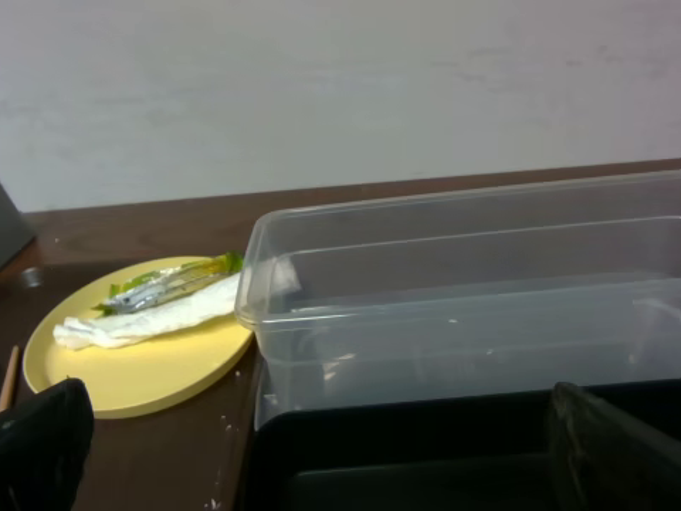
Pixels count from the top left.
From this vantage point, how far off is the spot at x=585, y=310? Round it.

0.26 meters.

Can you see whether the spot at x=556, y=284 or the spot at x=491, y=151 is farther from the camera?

The spot at x=491, y=151.

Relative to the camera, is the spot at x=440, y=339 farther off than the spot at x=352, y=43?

No.

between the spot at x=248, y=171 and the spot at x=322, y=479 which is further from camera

The spot at x=248, y=171.

